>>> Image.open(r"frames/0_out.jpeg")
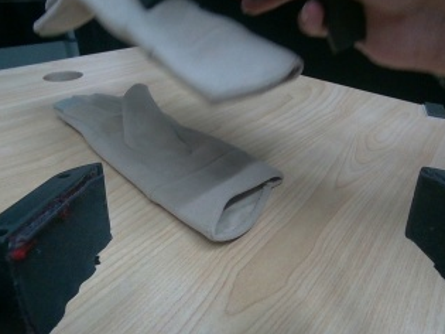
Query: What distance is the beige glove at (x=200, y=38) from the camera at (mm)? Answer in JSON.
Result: {"estimate_mm": 190}
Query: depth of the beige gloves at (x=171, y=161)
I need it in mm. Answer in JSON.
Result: {"estimate_mm": 247}
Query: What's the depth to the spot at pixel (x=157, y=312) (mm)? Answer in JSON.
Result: {"estimate_mm": 139}
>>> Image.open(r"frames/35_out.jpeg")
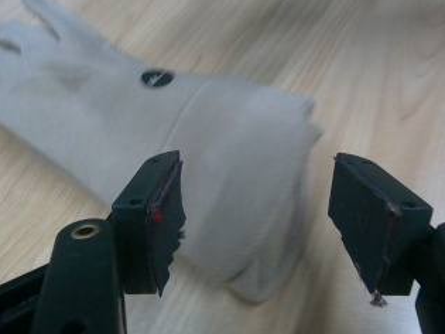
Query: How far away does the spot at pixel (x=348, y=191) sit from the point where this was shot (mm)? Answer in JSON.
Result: {"estimate_mm": 89}
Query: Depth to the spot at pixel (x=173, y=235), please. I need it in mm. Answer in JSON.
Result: {"estimate_mm": 88}
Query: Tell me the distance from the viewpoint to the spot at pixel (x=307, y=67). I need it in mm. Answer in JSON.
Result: {"estimate_mm": 180}
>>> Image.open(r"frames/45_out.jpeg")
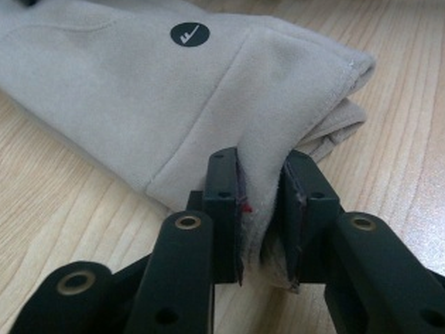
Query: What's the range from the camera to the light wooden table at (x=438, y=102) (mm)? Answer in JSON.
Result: {"estimate_mm": 125}
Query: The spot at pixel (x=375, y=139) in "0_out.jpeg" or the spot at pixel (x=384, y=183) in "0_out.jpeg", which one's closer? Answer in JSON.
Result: {"estimate": "spot at pixel (x=384, y=183) in \"0_out.jpeg\""}
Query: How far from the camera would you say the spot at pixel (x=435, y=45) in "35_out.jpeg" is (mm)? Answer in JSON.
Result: {"estimate_mm": 168}
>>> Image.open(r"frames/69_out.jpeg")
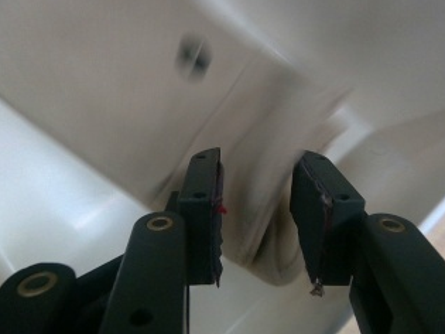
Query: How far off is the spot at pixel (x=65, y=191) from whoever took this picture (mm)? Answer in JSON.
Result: {"estimate_mm": 171}
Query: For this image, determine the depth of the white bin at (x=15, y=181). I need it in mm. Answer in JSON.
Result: {"estimate_mm": 173}
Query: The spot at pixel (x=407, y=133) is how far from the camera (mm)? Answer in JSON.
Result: {"estimate_mm": 172}
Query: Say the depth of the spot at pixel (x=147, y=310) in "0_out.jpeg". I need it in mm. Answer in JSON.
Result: {"estimate_mm": 139}
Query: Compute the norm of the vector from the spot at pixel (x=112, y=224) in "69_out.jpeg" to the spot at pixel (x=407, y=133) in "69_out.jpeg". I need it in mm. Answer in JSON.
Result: {"estimate_mm": 172}
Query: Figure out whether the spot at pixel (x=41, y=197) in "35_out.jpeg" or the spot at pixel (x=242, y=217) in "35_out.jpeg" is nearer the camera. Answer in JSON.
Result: {"estimate": "spot at pixel (x=242, y=217) in \"35_out.jpeg\""}
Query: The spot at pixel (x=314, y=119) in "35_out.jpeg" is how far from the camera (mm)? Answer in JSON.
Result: {"estimate_mm": 157}
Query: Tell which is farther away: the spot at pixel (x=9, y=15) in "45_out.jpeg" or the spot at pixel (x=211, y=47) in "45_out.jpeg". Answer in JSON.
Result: {"estimate": "spot at pixel (x=9, y=15) in \"45_out.jpeg\""}
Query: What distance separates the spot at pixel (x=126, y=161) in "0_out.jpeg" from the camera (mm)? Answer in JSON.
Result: {"estimate_mm": 244}
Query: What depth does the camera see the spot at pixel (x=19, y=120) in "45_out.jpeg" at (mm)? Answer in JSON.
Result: {"estimate_mm": 159}
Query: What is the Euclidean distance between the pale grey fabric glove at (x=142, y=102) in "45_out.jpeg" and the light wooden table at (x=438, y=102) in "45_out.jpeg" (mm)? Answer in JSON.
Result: {"estimate_mm": 122}
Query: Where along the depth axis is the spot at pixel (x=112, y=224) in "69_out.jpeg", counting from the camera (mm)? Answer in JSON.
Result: {"estimate_mm": 165}
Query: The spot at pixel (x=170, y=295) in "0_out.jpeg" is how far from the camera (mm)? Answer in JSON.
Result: {"estimate_mm": 147}
